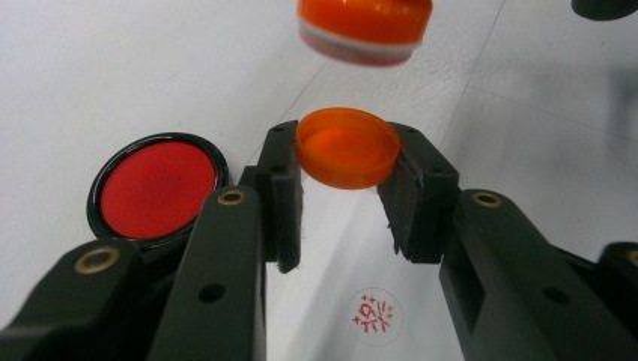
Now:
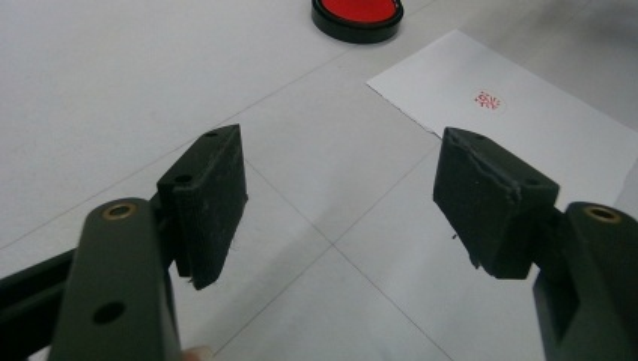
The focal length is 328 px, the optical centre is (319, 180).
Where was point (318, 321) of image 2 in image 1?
out of view
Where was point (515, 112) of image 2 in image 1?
[417, 319]
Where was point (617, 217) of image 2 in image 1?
on the gripper
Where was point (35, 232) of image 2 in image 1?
out of view
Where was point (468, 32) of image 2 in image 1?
hidden
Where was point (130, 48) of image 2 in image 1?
out of view
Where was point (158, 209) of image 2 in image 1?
on the gripper
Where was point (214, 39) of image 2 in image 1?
out of view
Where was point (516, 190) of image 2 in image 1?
on the gripper
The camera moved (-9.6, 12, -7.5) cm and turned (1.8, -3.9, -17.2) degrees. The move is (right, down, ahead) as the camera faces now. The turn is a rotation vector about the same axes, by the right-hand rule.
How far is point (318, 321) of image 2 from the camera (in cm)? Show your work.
In image 1: out of view, so can't triangulate
Estimated depth ≈ 13.1 cm
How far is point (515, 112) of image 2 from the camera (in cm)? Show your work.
In image 1: (417, 319)
Lens distortion: small
Without the rotation = (417, 319) rotated by (-1.8, 3.9, 17.2) degrees = (394, 361)
Shift in y = 361 − 112 = 249 px
Pixels from centre = 361 − 180 = 181 px
Depth = (focal length × move down − pixels from centre × move ahead) ÷ shift = (328 × 12 − 181 × (-7.5)) ÷ 249 = (3936 − (-1357.5)) ÷ 249 = 5293.5 ÷ 249 = 21.3 cm
